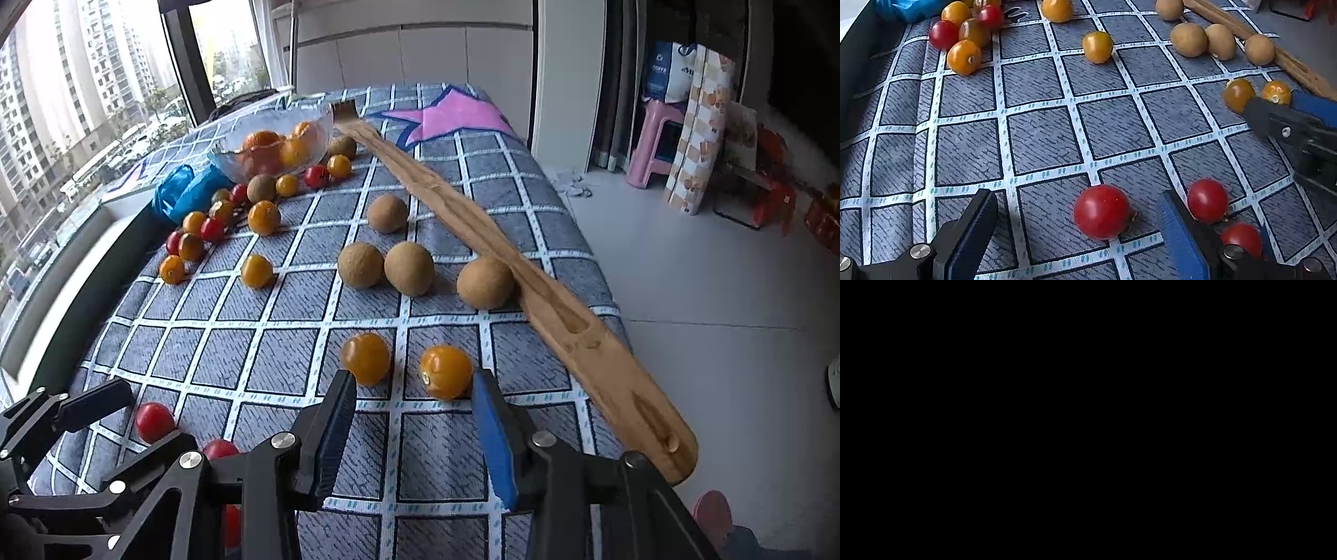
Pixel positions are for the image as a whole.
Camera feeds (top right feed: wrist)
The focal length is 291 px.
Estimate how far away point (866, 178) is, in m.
0.12
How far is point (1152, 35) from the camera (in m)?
0.21
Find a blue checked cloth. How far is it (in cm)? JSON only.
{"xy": [1026, 116], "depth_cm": 15.6}
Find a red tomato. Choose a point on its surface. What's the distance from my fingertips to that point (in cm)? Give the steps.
Where the fingertips would meet: at (1075, 193), depth ≈ 13.1 cm
Red tomato: at (1101, 211), depth ≈ 10.7 cm
Forward = object depth - fingertip depth = 10.7 - 13.1 = -2.4 cm
Right of the fingertips ≈ 1.0 cm
Down from the fingertips ≈ 0.1 cm
Total distance = √(forward² + right² + down²) = √((-2.4)² + 1.0² + 0.1²) = 2.6 cm
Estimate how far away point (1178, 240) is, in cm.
8.7
